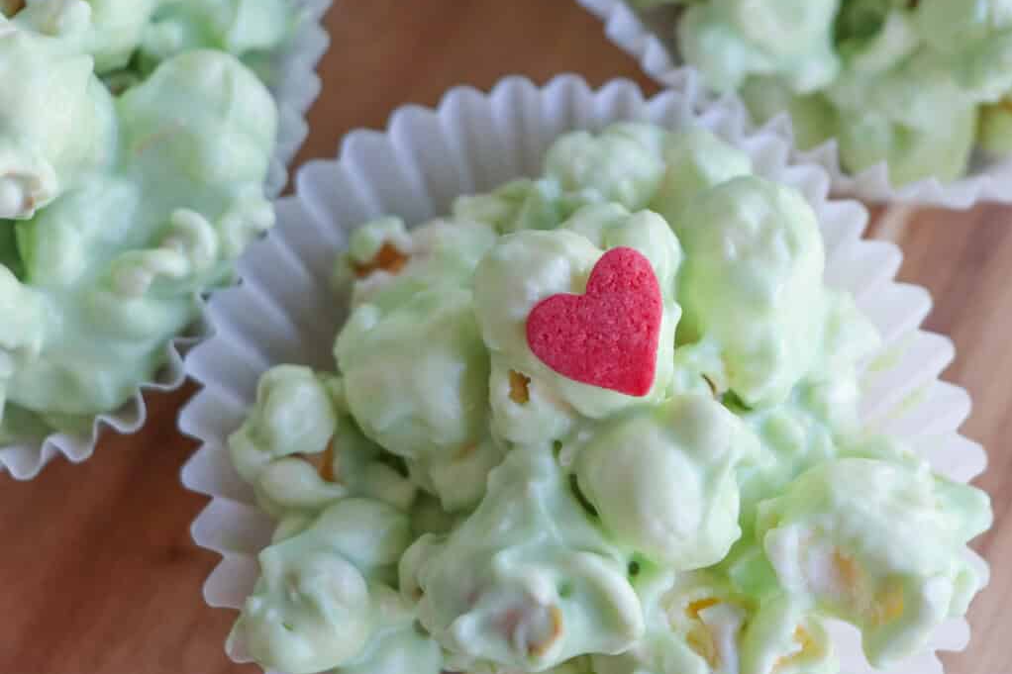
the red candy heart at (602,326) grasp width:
1.0cm.
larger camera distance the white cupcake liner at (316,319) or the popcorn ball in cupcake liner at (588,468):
The white cupcake liner.
